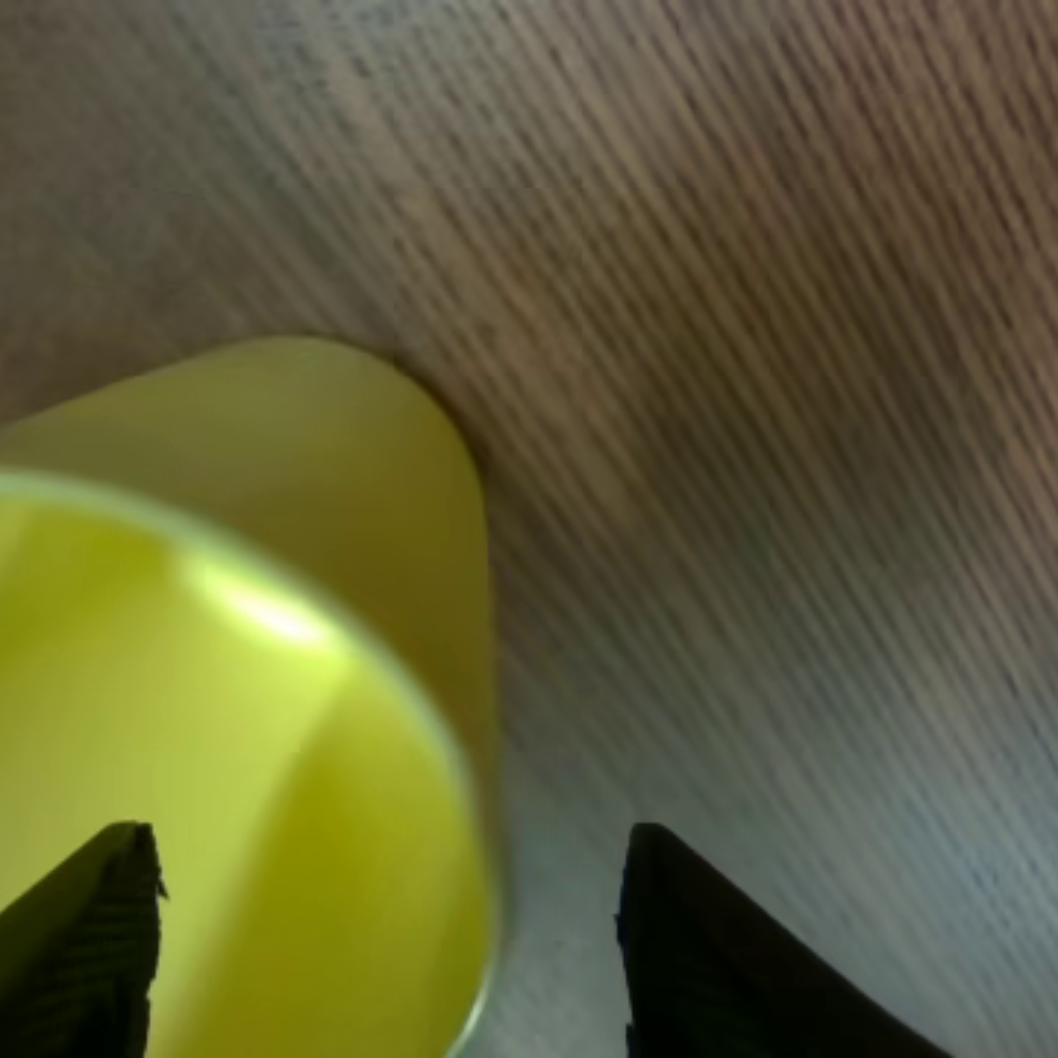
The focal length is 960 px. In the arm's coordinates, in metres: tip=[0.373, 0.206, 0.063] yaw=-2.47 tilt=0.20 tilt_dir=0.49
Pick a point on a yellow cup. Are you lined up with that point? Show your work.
Yellow cup: at (130, 618)
Where the gripper would land: (473, 559)
Error right in the picture ≈ -0.053 m
Error up in the picture ≈ -0.007 m
Picture right, in the arm's axes = (cos(yaw), sin(yaw)) = (cos(-2.47), sin(-2.47)) = (-0.783, -0.622)
Picture up, in the arm's axes = (-sin(yaw), cos(yaw)) = (0.622, -0.783)
Move = error right × picture right + error up × picture up = -0.053 × (-0.783, -0.622) + (-0.007) × (0.622, -0.783) = (0.037, 0.038) m
New position = tip + move = (0.373, 0.206) + (0.037, 0.038) = (0.410, 0.244) m
Length of the move = √(0.037² + 0.038²) = 0.053 m
Lined up (within 0.02 m)? 0.053 ≥ 0.02, so no
